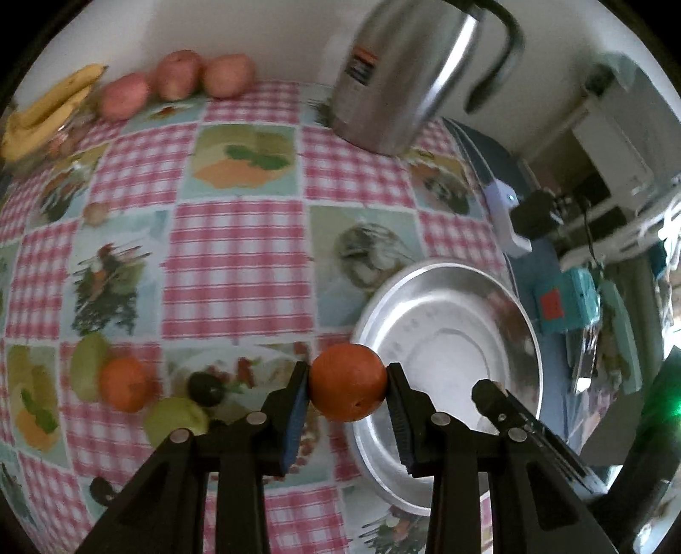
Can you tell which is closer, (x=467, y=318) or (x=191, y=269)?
(x=191, y=269)

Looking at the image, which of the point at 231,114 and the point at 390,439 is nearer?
the point at 390,439

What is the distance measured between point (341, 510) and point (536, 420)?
0.167m

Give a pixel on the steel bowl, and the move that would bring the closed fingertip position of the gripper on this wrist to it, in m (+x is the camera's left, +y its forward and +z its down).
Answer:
[490,298], offset (-0.155, 0.119, -0.036)

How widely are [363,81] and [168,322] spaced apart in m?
0.294

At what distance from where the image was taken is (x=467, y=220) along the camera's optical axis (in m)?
0.300

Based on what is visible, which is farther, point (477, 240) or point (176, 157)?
point (477, 240)

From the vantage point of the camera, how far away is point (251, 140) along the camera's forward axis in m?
0.236

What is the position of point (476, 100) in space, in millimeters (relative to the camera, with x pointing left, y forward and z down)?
(-124, 168, -187)

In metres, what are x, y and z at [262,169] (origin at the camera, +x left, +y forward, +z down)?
(0.083, 0.230, -0.130)

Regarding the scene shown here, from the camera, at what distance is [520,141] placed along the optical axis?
1.400ft

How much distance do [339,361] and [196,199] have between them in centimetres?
20.4

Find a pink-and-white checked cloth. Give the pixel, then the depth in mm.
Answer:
(238, 256), 201 mm

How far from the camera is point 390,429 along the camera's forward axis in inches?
7.79

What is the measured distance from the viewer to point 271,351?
7.49 inches

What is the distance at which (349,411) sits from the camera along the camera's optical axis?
10.3 centimetres

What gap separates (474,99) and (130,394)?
0.366 m

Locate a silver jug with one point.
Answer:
(400, 73)

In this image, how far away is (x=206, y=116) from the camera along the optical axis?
0.229 m

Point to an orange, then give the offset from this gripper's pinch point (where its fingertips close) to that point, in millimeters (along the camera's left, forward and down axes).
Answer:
(347,382), offset (-1, -30, -2)

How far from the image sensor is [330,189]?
24.7cm
